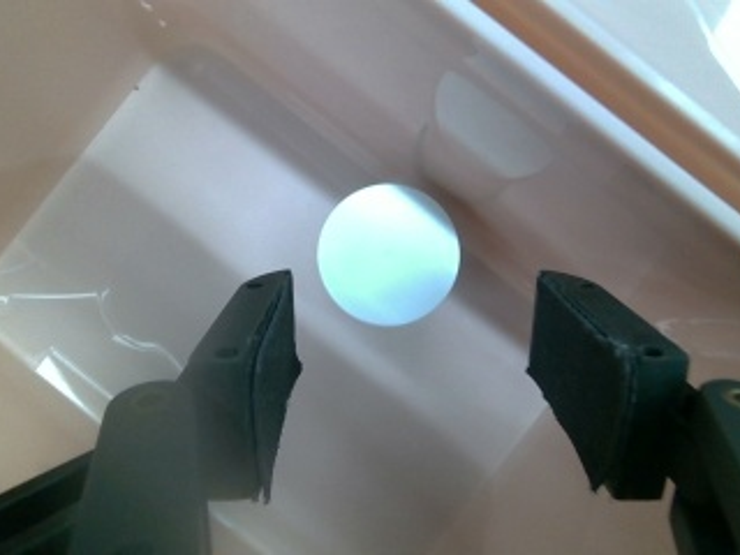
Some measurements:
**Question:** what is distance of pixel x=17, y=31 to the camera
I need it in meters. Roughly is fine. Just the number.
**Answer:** 0.15

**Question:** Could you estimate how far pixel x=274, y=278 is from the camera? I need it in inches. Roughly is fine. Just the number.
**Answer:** 4

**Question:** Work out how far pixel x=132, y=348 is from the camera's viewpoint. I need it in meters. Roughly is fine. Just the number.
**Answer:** 0.20

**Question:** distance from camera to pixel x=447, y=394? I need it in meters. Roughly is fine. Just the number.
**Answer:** 0.20

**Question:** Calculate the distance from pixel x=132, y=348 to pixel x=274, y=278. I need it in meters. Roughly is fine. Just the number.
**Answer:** 0.13

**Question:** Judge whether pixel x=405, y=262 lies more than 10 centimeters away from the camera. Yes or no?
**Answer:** Yes.

